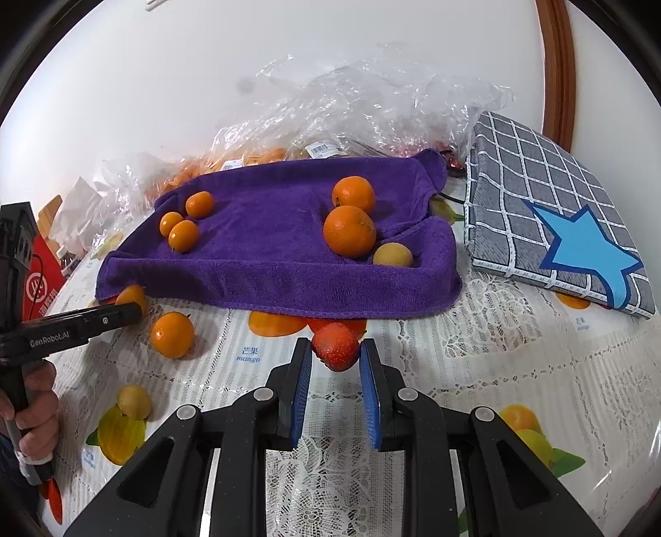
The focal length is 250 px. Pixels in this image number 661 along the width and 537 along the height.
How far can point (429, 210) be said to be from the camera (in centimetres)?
19.1

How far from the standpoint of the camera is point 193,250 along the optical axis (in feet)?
0.79

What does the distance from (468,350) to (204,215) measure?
319 mm

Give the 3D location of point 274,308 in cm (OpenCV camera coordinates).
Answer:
(-4.2, 1.9, 17.1)

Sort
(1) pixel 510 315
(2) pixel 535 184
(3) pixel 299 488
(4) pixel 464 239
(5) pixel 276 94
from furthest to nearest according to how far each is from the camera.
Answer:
(5) pixel 276 94
(2) pixel 535 184
(4) pixel 464 239
(1) pixel 510 315
(3) pixel 299 488

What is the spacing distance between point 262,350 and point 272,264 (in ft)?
0.18

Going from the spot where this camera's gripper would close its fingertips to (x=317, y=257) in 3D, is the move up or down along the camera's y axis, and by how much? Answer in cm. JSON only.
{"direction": "up", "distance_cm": 5.5}

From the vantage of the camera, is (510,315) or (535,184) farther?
(535,184)

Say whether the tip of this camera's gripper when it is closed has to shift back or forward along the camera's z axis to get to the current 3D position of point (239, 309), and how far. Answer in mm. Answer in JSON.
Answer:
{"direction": "forward", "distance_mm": 50}

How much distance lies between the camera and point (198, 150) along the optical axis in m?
0.44

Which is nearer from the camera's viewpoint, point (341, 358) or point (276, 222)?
point (341, 358)

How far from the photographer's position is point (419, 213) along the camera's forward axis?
0.660 ft

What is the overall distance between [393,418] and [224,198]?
13.69 inches

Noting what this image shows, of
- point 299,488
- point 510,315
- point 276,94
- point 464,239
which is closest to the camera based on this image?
point 299,488

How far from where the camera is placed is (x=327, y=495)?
87mm

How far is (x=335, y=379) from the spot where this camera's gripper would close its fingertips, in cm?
1.9

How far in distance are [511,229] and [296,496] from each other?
0.797 ft

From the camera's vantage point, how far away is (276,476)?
0.316ft

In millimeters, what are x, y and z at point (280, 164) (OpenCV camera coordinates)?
(-73, -156, 309)

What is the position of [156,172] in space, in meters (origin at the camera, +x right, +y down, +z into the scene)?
(-0.325, -0.198, 0.348)

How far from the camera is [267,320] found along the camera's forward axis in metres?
0.17

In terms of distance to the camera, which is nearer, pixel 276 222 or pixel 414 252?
pixel 414 252

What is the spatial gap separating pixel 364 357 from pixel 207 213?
282 mm

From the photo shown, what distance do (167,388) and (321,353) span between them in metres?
0.12

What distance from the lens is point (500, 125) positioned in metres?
0.26

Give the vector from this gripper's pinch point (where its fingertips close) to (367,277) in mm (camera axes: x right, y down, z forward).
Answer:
(17, -38, 14)

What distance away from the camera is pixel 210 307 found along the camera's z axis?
18.4 cm
